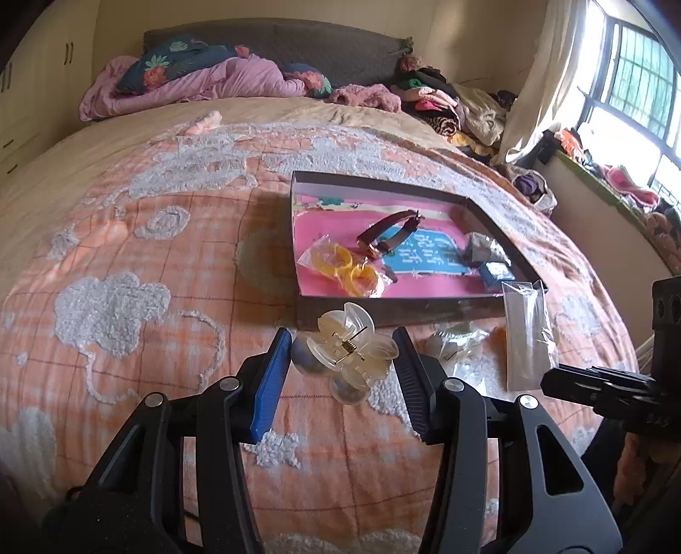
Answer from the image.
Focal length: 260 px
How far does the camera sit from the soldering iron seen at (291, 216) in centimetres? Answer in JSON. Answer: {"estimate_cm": null}
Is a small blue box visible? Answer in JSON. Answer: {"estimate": true}
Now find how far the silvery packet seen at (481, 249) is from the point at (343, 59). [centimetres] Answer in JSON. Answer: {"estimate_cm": 193.0}
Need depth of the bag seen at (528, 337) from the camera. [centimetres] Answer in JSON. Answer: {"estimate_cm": 14.7}
